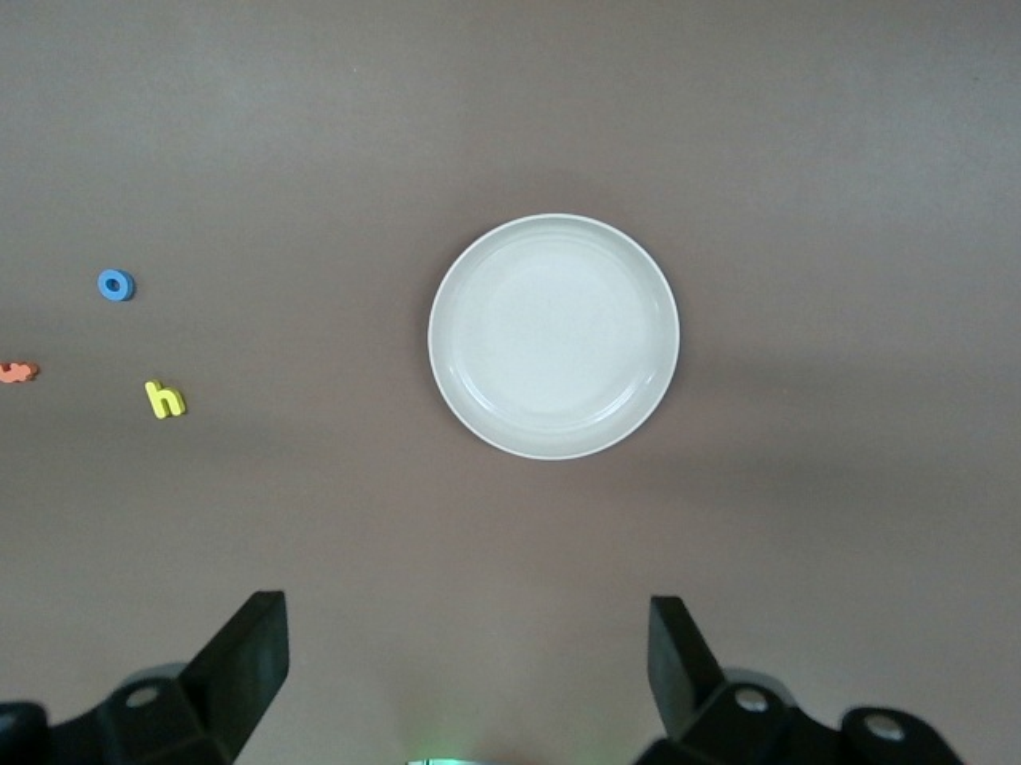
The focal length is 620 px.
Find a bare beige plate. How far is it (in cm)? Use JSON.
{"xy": [555, 335], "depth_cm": 50.9}
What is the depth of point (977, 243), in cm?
48.4
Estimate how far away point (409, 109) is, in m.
0.468
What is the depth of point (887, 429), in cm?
52.7
